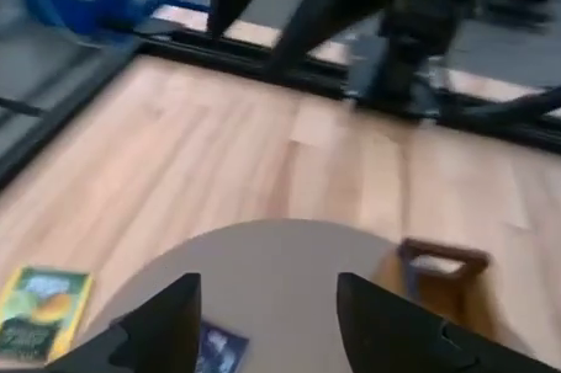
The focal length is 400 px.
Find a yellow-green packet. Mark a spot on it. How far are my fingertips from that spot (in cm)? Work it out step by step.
Where the fingertips would meet: at (272, 293), depth ≈ 11.0 cm
Yellow-green packet: at (27, 335), depth ≈ 29.1 cm
Forward = object depth - fingertip depth = 29.1 - 11.0 = 18.1 cm
Right of the fingertips ≈ -16.2 cm
Down from the fingertips ≈ 6.3 cm
Straight-line distance = sqrt(forward^2 + right^2 + down^2) = sqrt(18.1^2 + (-16.2)^2 + 6.3^2) = 25.1 cm
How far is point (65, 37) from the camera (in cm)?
231.6
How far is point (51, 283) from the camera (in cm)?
31.9
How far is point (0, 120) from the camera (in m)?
1.766
